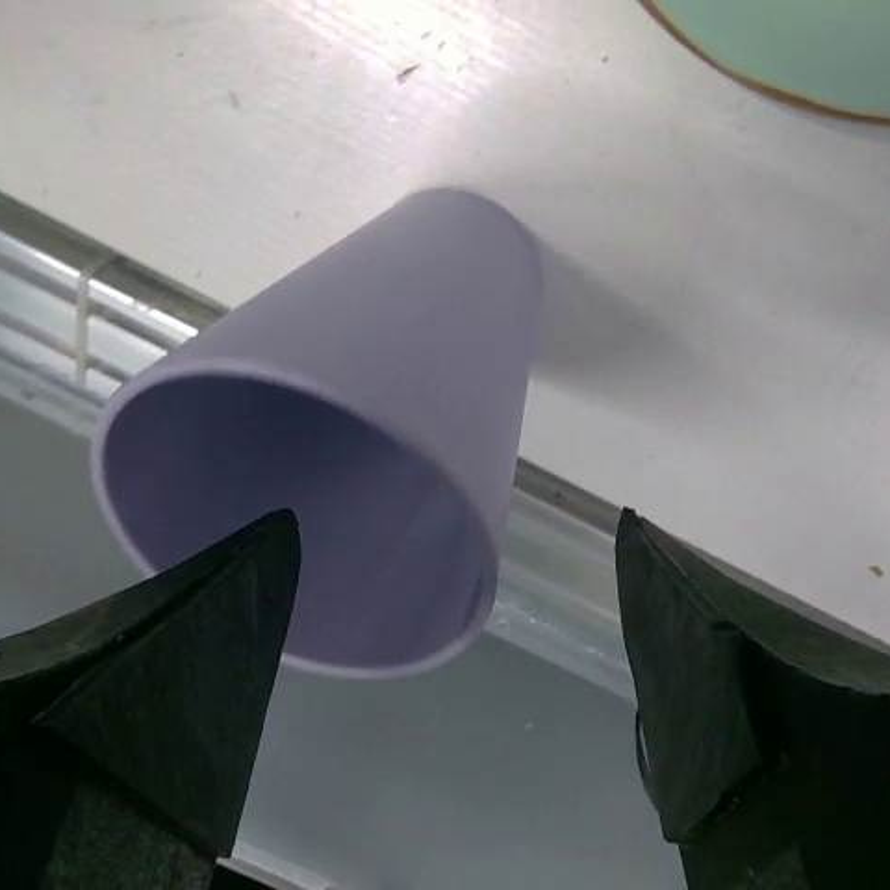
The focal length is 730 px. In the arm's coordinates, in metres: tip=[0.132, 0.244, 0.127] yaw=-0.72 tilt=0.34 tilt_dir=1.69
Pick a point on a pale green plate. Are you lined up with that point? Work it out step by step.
Pale green plate: pixel (883, 60)
Where the gripper would land: (550, 307)
Offset right in the image ≈ 0.075 m
Offset up in the image ≈ 0.074 m
Image right, in the arm's axes = (cos(yaw), sin(yaw)) = (cos(-0.72), sin(-0.72)) = (0.752, -0.659)
Image up, in the arm's axes = (-sin(yaw), cos(yaw)) = (0.659, 0.752)
Move = offset right * image right + offset up * image up = 0.075 * (0.752, -0.659) + 0.074 * (0.659, 0.752) = (0.105, 0.006) m
New position = tip + move = (0.132, 0.244) + (0.105, 0.006) = (0.237, 0.250) m
Length of the move = sqrt(0.105^2 + 0.006^2) = 0.105 m
Lined up (within 0.02 m)? 0.105 >= 0.02, so no
